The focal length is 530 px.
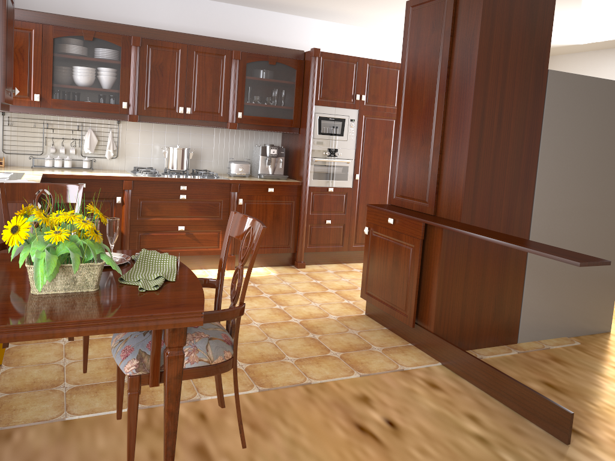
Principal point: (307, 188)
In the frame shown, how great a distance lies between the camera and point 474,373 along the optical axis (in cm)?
279

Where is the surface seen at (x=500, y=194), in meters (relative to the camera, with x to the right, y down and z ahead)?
(1.17, 0.04, 3.22)

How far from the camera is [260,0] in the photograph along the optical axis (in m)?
4.86

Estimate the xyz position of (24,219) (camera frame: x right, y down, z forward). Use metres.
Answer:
(-0.76, 0.09, 1.42)

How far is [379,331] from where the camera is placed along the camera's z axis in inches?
137

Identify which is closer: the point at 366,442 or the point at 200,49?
the point at 366,442

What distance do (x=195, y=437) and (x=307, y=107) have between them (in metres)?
3.26

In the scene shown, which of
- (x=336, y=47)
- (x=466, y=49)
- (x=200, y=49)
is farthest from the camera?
(x=336, y=47)

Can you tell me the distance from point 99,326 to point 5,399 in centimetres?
142

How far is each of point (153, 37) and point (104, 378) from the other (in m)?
2.85

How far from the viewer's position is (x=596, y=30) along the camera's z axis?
5081 mm

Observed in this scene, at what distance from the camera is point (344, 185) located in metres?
5.18

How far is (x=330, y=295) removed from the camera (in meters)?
4.20

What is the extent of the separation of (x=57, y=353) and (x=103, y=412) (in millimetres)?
703

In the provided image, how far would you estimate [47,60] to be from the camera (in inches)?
160

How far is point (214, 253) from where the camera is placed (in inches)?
185

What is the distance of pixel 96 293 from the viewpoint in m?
1.48

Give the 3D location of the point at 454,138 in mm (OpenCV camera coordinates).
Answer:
(882, -298, 3177)

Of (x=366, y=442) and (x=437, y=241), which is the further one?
(x=437, y=241)

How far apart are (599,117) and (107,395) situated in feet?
11.0

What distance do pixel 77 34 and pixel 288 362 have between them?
3.01 meters

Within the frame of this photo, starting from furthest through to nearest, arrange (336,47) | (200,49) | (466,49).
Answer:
(336,47) > (200,49) > (466,49)

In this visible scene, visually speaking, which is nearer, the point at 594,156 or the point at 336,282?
the point at 594,156
